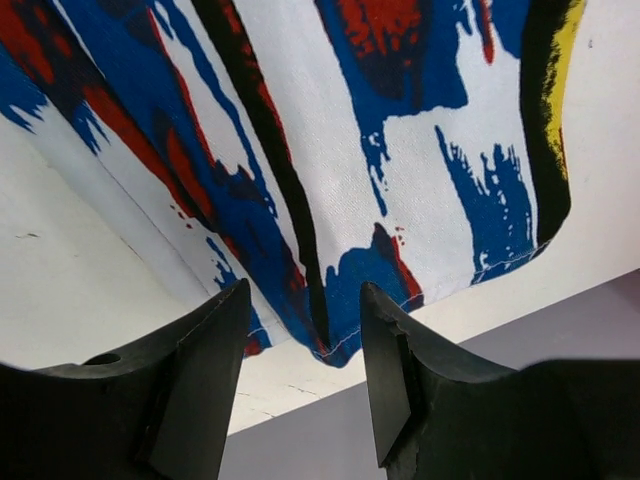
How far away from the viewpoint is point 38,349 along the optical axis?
0.17 m

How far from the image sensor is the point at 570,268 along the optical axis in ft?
0.81

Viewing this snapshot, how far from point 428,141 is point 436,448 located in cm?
11.8

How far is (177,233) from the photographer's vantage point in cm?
15.4

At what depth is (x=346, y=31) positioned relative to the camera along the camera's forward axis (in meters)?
0.12

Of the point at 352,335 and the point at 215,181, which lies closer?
the point at 215,181

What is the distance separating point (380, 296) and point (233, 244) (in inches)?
2.66

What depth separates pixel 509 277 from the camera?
23.5cm

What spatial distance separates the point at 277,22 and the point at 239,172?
0.165ft

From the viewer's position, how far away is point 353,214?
0.17 meters

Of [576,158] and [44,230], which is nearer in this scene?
[44,230]

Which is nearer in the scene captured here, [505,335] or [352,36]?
[352,36]

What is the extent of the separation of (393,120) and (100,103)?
0.10 metres

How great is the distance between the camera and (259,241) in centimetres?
16.2

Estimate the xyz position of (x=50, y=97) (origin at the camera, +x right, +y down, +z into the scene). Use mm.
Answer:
(-79, -44, 114)

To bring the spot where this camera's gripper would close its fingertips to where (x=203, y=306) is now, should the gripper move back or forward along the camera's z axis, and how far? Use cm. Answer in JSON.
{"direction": "back", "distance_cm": 3.6}

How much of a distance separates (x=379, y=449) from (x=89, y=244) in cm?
12.6

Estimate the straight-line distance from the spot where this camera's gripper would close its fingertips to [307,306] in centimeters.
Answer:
3.9

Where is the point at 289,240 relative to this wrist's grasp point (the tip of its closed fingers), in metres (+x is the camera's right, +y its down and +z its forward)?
(-0.007, -0.019, 0.015)

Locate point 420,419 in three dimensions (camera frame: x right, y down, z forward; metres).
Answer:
(0.016, 0.027, 0.061)

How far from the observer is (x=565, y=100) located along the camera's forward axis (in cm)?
16.7

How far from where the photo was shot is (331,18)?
11.9 centimetres

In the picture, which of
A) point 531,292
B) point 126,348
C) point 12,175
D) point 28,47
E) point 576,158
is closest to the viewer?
point 126,348

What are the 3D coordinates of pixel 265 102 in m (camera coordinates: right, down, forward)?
(-0.018, -0.048, 0.130)

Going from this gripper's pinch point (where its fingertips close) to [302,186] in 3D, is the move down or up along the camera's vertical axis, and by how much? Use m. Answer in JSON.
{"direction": "up", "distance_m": 0.040}

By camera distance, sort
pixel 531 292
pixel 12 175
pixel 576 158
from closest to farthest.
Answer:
1. pixel 12 175
2. pixel 576 158
3. pixel 531 292

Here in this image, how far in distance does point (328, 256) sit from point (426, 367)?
0.354 ft
